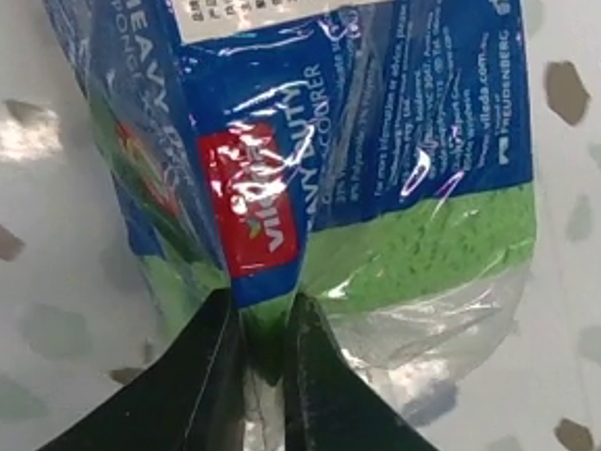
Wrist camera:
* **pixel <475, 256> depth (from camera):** 15.0 cm
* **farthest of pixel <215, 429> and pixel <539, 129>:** pixel <539, 129>
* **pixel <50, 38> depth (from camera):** 18.4 cm
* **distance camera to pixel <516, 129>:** 14.5 cm
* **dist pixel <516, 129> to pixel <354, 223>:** 3.6 cm
